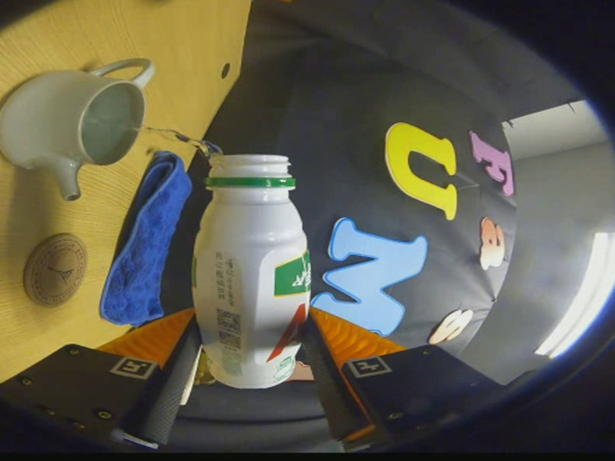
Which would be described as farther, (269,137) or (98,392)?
(269,137)

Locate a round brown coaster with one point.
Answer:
(54, 269)

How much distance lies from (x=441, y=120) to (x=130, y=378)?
2.905 ft

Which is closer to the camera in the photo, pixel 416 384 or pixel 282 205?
pixel 416 384

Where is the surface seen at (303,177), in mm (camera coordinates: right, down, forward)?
(-5, -140, 593)

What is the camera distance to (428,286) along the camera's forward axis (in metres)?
0.62

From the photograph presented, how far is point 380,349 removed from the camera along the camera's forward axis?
0.315ft

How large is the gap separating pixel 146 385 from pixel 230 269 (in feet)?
0.19

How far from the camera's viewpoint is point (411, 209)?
0.63 meters

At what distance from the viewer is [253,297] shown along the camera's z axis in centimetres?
9.9

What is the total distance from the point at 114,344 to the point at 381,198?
0.62 metres

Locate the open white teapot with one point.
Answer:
(69, 123)

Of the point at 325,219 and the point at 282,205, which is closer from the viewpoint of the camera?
the point at 282,205

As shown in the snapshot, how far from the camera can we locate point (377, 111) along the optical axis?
0.64 metres

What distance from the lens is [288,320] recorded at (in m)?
0.11

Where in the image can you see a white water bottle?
(249, 261)

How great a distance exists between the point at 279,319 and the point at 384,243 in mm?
526

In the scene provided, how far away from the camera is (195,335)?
4.38 inches

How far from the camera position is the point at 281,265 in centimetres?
10.1

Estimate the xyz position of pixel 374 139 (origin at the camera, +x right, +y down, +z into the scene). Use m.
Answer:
(0.189, -0.268, 0.631)
